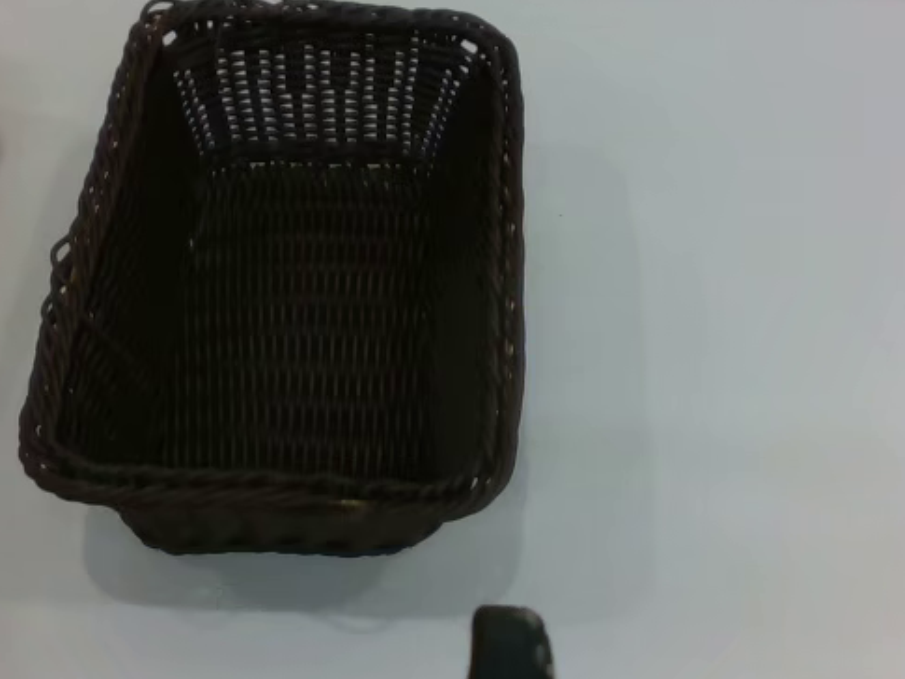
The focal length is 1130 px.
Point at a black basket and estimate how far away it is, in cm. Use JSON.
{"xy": [286, 275], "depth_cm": 60.7}
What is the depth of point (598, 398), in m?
0.563
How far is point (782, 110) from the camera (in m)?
0.676
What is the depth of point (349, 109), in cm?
62.9
